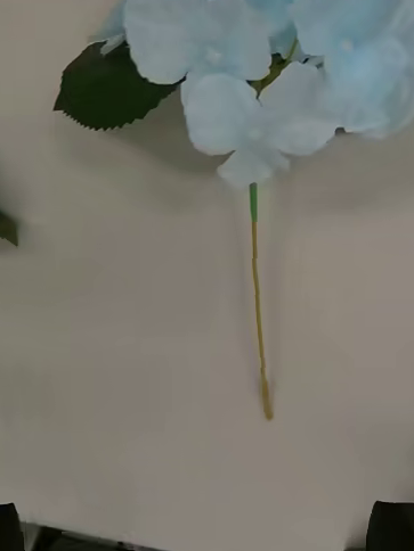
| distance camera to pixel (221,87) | 17.7 centimeters |
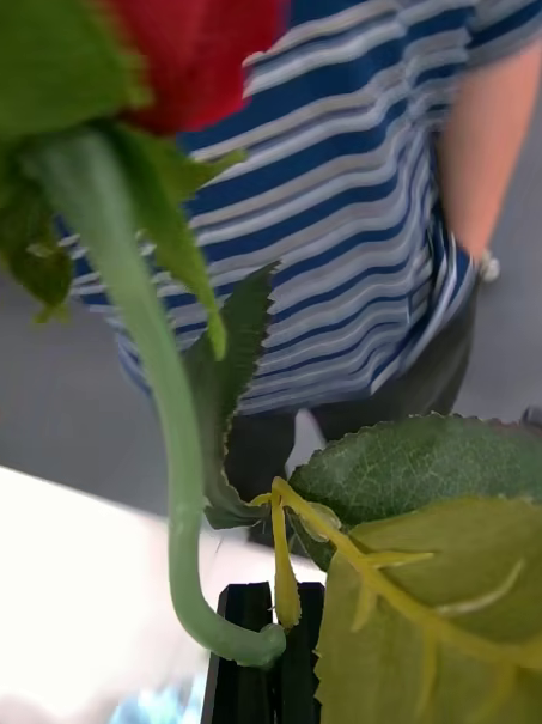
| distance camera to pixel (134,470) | 140.1 centimeters |
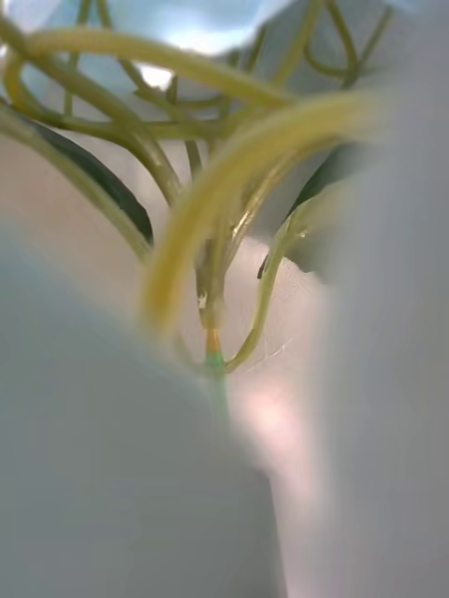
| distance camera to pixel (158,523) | 10.3 centimeters |
